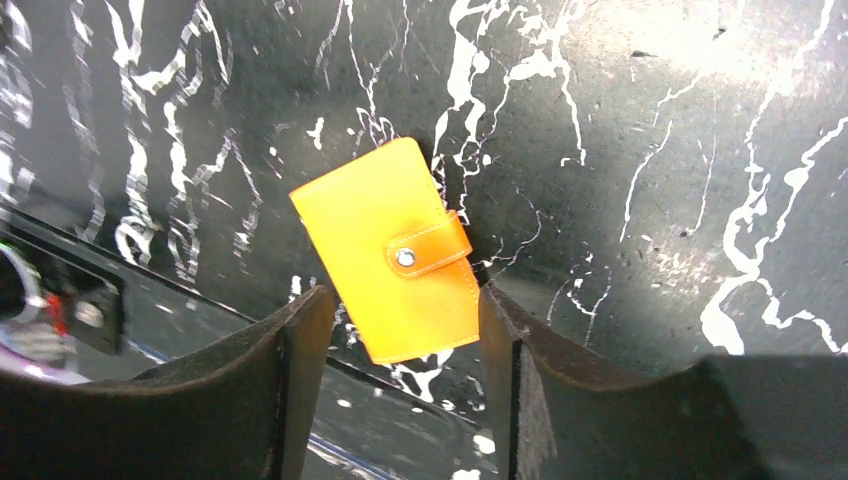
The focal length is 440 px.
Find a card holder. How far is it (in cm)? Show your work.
Position in the image: (390, 242)
Endpoints: (351, 162), (444, 348)
Apparent span = sqrt((444 - 351)^2 + (348 - 162)^2) = 208 px
Real span ≈ 10.3 cm
Distance = focal length * real span / apparent span = 440 * 10.3 / 208 = 21.8 cm
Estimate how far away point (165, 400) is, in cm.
5.3
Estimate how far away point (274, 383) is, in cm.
9.2
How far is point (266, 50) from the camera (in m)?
0.226
